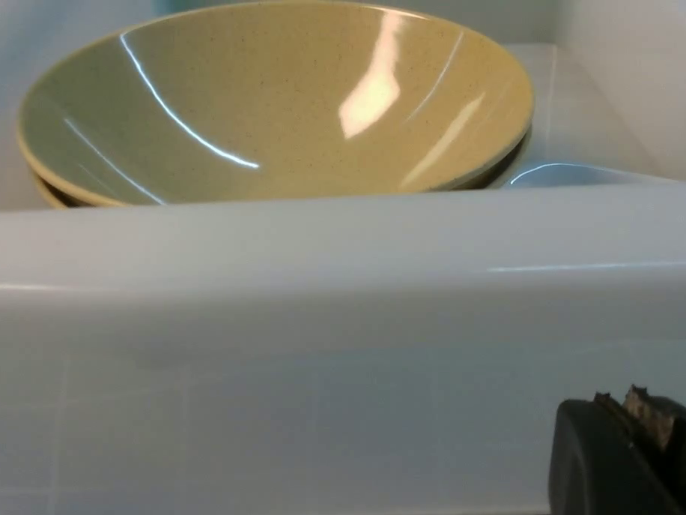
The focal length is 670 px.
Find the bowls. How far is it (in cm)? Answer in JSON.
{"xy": [272, 105], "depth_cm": 38.7}
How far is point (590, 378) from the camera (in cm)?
16.5
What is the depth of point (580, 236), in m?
0.142
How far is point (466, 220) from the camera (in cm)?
14.6
